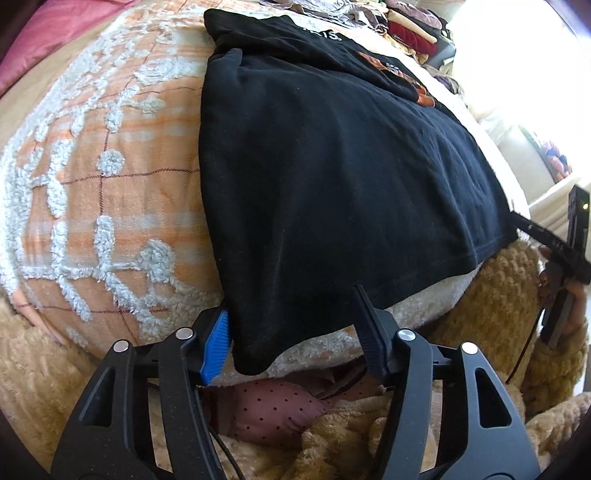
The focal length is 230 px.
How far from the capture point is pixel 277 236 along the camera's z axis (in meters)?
0.11

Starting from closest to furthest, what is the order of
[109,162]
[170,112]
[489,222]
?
[109,162], [170,112], [489,222]

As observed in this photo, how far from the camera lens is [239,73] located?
120mm

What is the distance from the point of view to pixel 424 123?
186 mm

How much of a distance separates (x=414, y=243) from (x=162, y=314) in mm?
161

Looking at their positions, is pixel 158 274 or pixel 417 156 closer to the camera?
pixel 158 274

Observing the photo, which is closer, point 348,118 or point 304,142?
point 304,142

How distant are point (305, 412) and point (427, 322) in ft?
0.60

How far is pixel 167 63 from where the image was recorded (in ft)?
0.47

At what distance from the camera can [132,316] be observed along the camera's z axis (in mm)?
87

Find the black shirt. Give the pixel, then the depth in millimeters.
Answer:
(332, 166), 126 millimeters

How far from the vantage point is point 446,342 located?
228 mm

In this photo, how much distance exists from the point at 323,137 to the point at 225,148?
0.06 meters

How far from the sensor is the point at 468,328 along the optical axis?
0.21m

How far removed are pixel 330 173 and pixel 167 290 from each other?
10.6 cm

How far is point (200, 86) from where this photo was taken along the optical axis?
0.13 metres

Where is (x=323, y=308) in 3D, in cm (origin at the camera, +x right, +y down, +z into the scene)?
(1.6, 3.9, 11.9)

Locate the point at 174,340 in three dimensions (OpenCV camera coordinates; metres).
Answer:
(-0.043, 0.037, 0.067)
